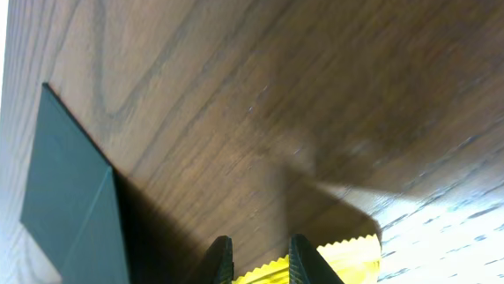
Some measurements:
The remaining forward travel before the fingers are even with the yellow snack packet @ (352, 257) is 0.3 in.
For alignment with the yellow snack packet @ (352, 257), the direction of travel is right.
